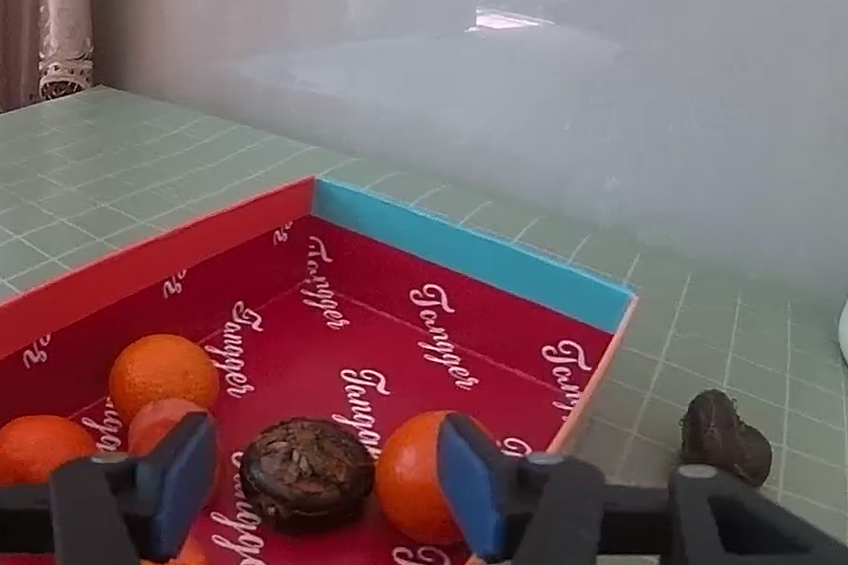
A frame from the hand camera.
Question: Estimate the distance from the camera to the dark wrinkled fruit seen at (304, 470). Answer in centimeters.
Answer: 20.7 centimetres.

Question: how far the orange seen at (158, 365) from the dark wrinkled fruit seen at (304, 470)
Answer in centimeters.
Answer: 6.4 centimetres.

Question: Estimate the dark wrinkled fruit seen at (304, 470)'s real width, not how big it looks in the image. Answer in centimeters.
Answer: 4.3 centimetres.

